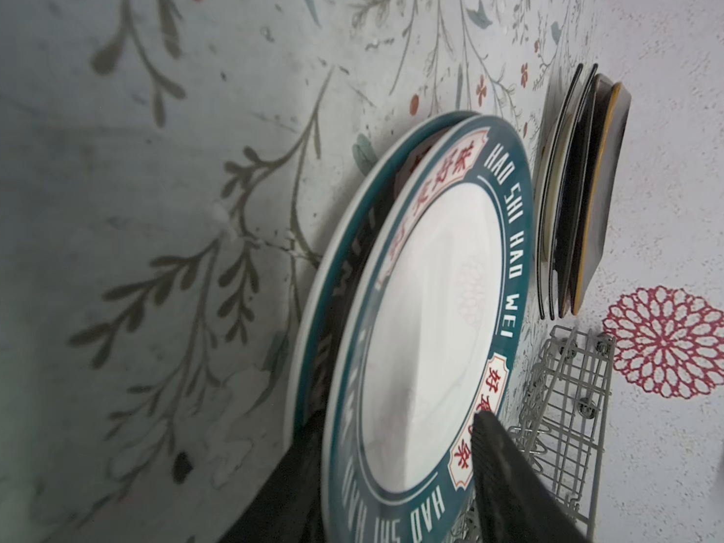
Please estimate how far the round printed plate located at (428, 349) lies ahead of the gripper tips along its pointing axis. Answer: Around 4.8 centimetres to go.
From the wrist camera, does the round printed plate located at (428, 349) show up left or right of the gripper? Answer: For the round printed plate located at (428, 349), it's right.
